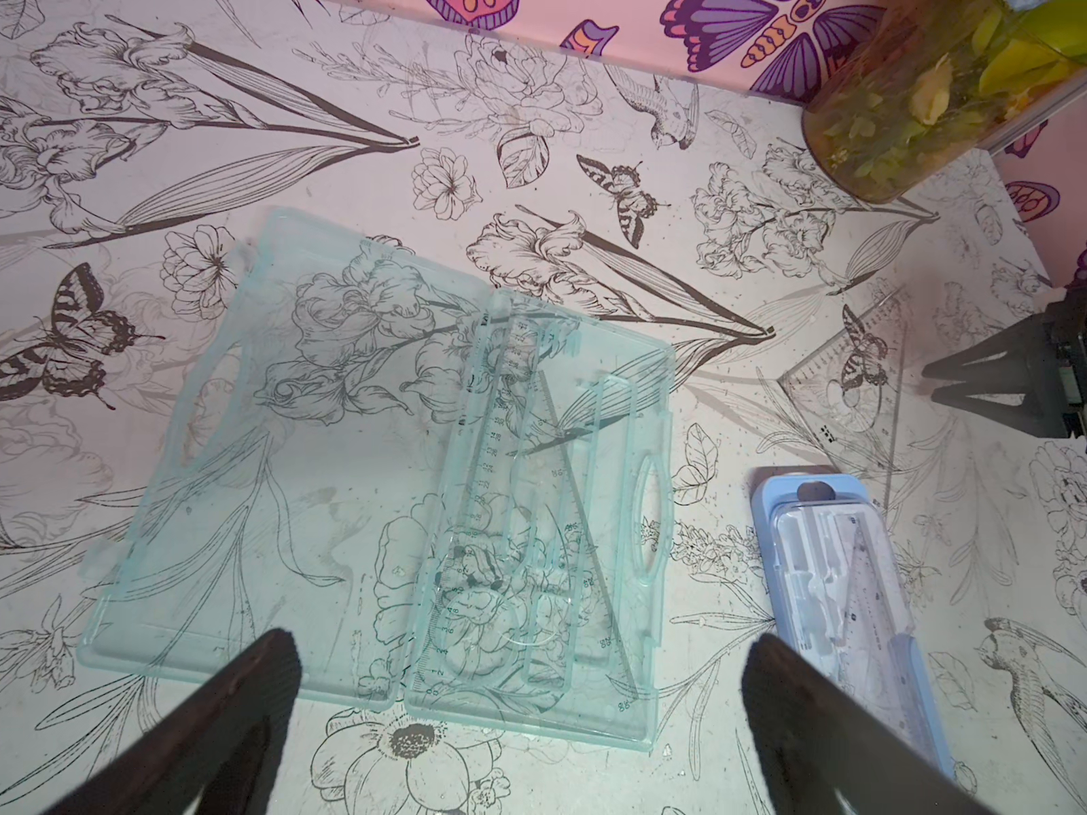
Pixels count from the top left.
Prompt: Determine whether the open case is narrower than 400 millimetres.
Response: Yes

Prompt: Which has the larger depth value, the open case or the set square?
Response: The set square

